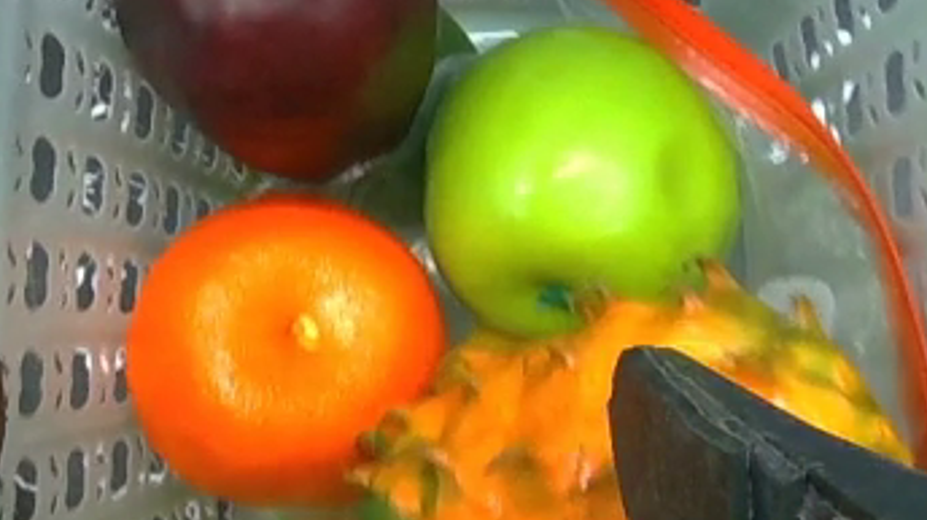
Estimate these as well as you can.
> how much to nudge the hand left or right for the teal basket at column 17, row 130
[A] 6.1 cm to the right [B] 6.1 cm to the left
[B]
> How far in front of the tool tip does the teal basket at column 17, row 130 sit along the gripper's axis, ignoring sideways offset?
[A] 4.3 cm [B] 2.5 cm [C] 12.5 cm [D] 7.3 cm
[D]
